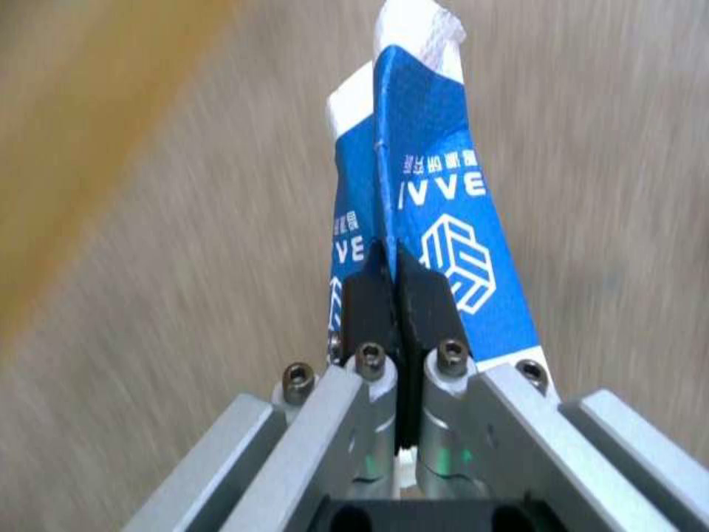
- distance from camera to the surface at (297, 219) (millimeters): 300
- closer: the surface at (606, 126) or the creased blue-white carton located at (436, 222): creased blue-white carton located at (436, 222)
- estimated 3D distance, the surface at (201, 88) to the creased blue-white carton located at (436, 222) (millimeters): 346
